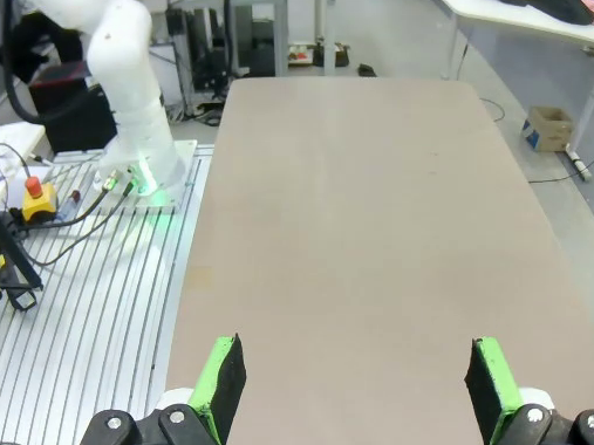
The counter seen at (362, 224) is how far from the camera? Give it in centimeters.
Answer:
Roughly 65.4 cm.
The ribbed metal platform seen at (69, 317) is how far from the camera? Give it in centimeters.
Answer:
Roughly 70.4 cm.
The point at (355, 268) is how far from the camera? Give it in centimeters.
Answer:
Roughly 59.5 cm.
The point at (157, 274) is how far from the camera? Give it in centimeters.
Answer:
Roughly 77.4 cm.
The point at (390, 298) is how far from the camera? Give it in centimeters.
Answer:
Roughly 55.8 cm.
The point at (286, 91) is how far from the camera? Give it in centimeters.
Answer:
Roughly 94.8 cm.
